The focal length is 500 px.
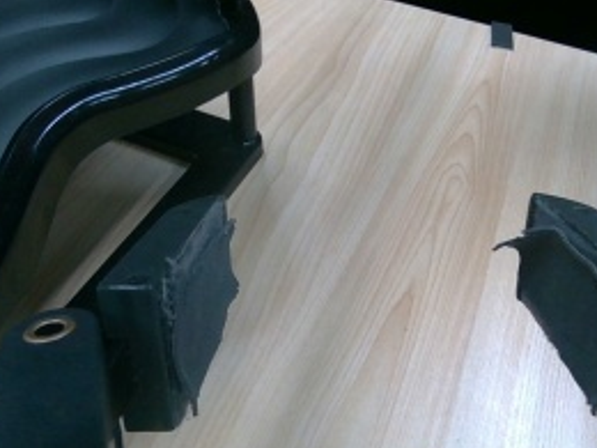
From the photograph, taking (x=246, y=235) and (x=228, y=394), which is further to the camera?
(x=246, y=235)

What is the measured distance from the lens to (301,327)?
0.860 ft

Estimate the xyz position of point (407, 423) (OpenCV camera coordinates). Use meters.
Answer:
(0.052, 0.094, 0.229)

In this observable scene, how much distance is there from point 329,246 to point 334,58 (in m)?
0.204

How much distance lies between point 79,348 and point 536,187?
0.331 meters

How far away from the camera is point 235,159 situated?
329 mm

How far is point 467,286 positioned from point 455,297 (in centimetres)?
1.1

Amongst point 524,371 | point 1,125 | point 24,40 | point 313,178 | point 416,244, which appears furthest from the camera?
point 313,178

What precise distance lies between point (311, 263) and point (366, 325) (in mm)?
50

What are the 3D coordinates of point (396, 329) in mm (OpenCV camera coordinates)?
(52, 57, 262)

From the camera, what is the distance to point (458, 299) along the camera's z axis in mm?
275

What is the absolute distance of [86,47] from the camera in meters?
0.231

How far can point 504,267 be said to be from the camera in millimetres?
289

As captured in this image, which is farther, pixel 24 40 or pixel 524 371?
pixel 524 371

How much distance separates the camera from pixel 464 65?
43.2cm

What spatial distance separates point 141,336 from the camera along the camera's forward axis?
0.258 feet

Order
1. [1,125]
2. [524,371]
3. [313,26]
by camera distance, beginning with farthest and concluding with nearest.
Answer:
[313,26]
[524,371]
[1,125]

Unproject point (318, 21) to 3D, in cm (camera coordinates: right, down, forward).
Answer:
(1.9, -18.8, 46.8)

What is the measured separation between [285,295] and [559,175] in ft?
0.717

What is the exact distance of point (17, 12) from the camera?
0.742ft

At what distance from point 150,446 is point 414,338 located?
0.136 m

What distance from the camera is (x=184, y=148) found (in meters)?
0.336

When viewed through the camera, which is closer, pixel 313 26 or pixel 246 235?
pixel 246 235
